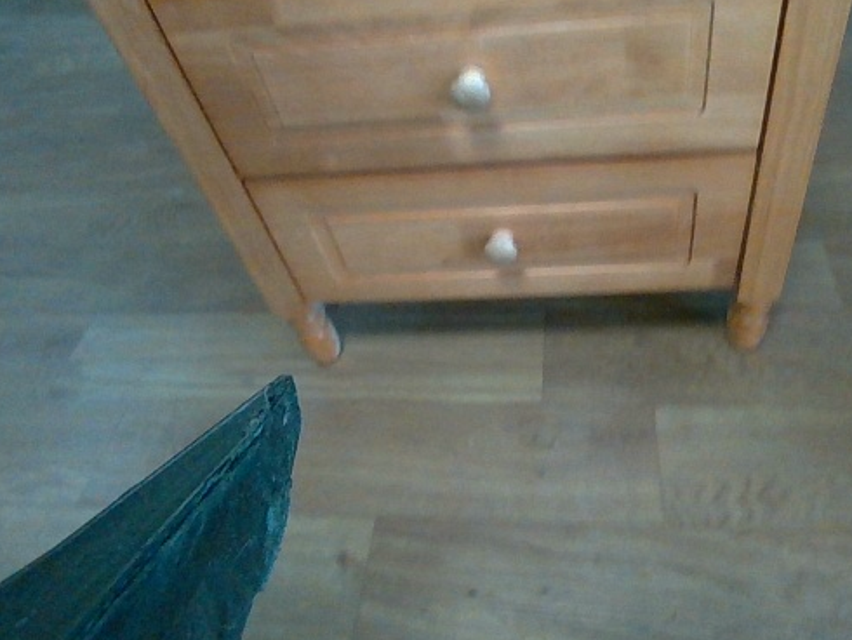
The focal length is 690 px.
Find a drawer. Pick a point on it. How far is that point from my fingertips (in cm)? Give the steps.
Where the fingertips would meet: at (568, 394), depth ≈ 10.0 cm
Drawer: at (604, 51), depth ≈ 41.6 cm
Ahead = object depth - fingertip depth = 41.6 - 10.0 = 31.6 cm
Right of the fingertips ≈ 4.6 cm
Down from the fingertips ≈ -13.5 cm
Total distance = √(ahead² + right² + down²) = √(31.6² + 4.6² + (-13.5)²) = 34.7 cm
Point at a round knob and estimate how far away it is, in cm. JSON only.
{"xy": [468, 89], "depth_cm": 42.9}
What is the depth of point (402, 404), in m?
0.658
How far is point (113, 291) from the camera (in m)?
0.812
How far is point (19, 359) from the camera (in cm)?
75.9
